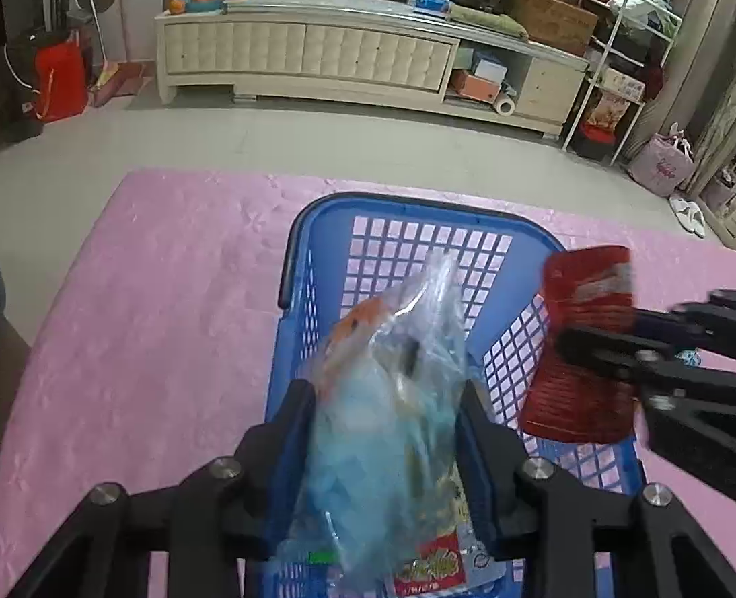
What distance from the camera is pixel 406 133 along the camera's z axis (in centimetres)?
138.4

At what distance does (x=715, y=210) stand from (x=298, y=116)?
214.1 cm

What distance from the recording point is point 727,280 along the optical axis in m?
0.485

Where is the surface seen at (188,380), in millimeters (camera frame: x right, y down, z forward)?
(-134, 61, 282)

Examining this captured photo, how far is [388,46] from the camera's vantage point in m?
1.253

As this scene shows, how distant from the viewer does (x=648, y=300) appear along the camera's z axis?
420 mm

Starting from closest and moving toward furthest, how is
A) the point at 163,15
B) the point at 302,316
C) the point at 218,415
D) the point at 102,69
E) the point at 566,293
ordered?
1. the point at 566,293
2. the point at 302,316
3. the point at 218,415
4. the point at 163,15
5. the point at 102,69

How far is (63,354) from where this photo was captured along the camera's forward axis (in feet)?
0.881

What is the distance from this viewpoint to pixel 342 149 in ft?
4.137

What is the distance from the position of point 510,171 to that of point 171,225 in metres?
1.257

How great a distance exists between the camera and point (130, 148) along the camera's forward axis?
113.8 centimetres

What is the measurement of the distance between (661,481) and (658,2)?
1740mm

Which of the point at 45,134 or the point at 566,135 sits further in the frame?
the point at 566,135

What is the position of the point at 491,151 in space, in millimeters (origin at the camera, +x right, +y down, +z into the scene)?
(460, -551, 1417)

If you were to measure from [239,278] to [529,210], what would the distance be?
0.359 m

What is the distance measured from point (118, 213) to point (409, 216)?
32.0cm

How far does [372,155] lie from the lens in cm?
126.5

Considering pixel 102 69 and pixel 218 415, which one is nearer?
pixel 218 415

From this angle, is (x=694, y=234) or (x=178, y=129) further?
(x=694, y=234)

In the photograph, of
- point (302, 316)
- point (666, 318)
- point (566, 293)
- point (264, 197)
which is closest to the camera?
point (666, 318)

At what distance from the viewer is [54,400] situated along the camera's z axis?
24.3 cm

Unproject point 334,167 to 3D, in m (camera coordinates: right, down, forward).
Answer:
(-0.104, -0.397, 1.195)

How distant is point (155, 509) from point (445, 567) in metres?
0.217
